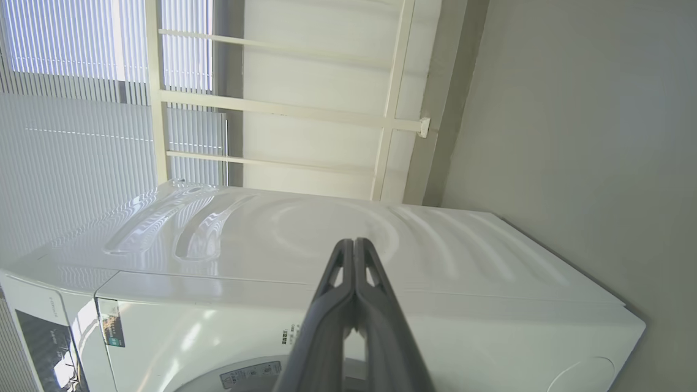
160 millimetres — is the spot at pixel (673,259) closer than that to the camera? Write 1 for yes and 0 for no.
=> 0
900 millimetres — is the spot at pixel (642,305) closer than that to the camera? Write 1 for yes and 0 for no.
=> 1
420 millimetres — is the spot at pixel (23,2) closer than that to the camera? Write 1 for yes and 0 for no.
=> 0
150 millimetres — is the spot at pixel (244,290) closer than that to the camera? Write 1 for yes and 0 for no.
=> 0
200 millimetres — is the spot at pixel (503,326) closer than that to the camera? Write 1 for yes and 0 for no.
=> 0
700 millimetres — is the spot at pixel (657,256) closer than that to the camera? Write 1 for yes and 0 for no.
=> 1
